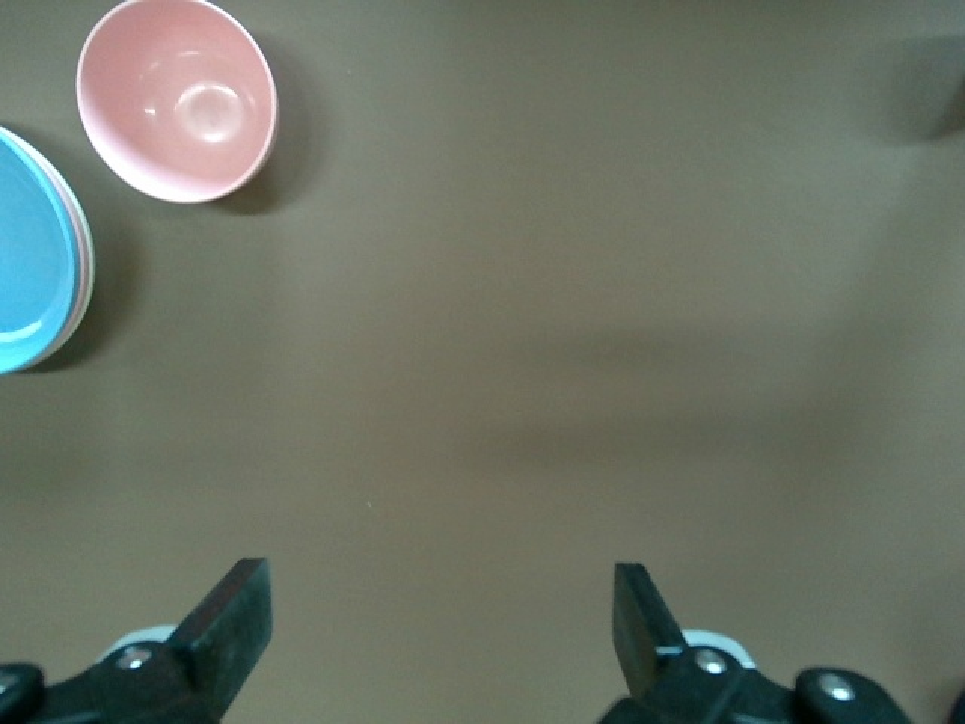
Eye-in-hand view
Would the gripper have to move left or right to meet the pink bowl at (175,83)?
A) left
B) right
A
How far vertically does the pink bowl at (175,83) sit from the gripper's forward line, in the gripper's own frame?
A) 238 millimetres down
B) 238 millimetres up
B
How far should I advance the hand so its fingertips are level with the pink bowl at (175,83)?
A) 303 millimetres
B) 1210 millimetres
C) 605 millimetres
D) 151 millimetres
A
